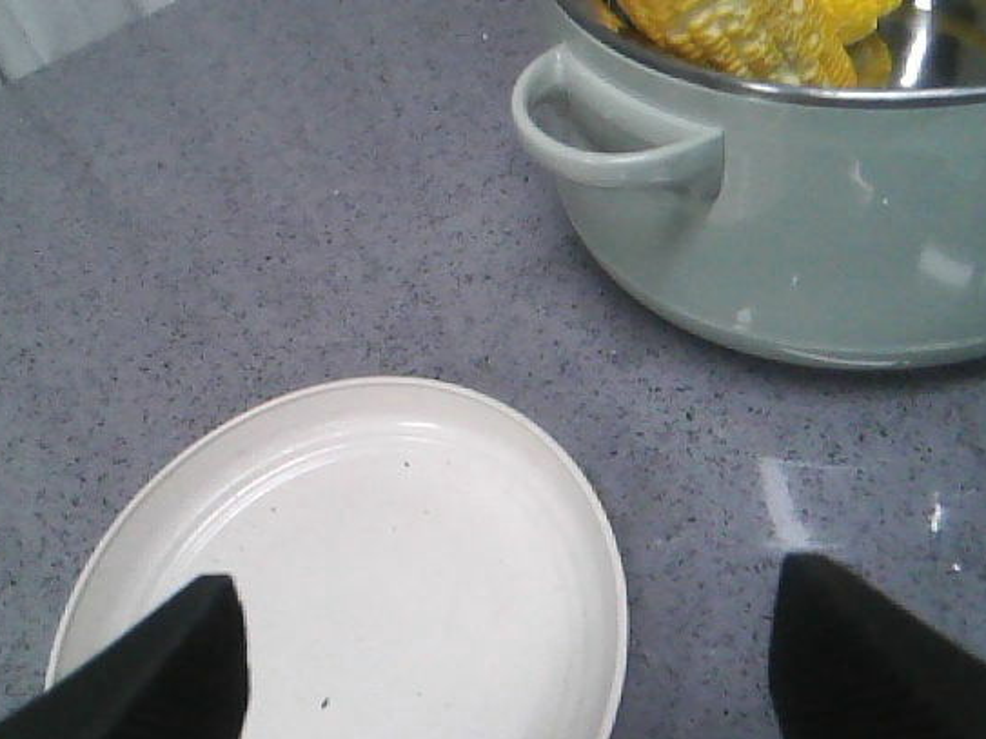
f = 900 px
Prompt: Is the gripper going to be short of the white plate at pixel x=404, y=600 even after moving 8.2 cm in the direction it points?
Response: yes

Prompt: Relative to the gripper, is the white plate at pixel x=404, y=600 on the left?
Response: yes

